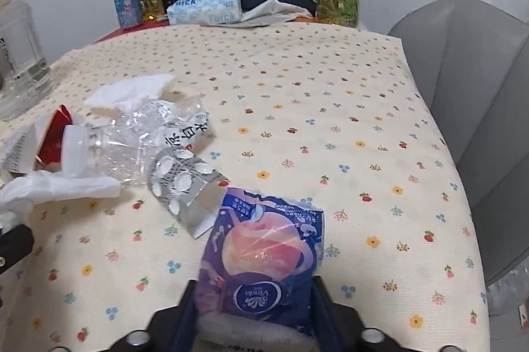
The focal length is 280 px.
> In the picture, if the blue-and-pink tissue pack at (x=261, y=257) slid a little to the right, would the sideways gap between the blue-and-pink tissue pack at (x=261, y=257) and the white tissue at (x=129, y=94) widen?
yes
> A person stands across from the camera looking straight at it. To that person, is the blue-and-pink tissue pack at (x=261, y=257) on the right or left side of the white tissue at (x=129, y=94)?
left
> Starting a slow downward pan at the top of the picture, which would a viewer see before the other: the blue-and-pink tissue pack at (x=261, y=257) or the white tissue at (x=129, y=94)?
the white tissue
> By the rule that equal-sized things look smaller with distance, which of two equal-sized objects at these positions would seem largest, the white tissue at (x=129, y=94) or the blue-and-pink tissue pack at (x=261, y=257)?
the blue-and-pink tissue pack
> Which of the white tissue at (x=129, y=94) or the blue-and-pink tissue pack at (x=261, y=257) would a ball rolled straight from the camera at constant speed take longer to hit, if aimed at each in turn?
the white tissue
